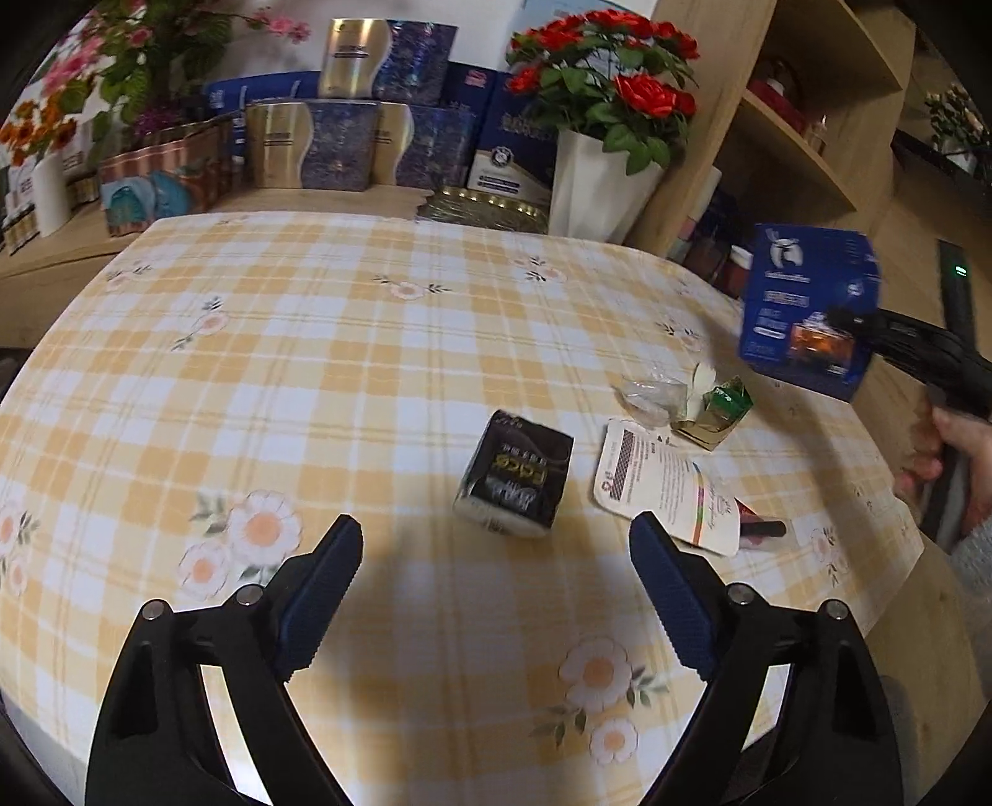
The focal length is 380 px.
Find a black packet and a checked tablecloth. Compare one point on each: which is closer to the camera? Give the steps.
Black packet: pixel (515, 478), depth ≈ 18.5 cm
Checked tablecloth: pixel (372, 372), depth ≈ 23.6 cm
Comparison: 18.5 < 23.6
Closer to the camera: black packet
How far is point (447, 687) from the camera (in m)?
0.128
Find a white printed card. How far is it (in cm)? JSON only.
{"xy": [664, 487], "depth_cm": 21.3}
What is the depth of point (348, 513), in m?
0.171
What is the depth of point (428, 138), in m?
0.531
